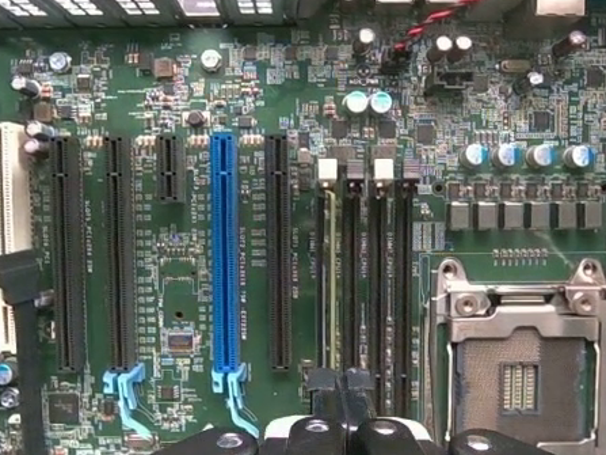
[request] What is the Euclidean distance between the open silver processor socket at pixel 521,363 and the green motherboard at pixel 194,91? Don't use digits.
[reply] seventeen centimetres
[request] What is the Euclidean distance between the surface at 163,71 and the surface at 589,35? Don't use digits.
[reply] seventeen centimetres
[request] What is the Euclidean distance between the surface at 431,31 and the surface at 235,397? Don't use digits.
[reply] sixteen centimetres
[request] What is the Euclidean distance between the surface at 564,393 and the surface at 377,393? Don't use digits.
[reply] eight centimetres
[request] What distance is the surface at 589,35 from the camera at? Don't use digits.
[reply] twenty-one centimetres
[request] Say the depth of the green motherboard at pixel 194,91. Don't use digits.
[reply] twenty-one centimetres
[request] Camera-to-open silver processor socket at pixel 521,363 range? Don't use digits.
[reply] twenty-one centimetres
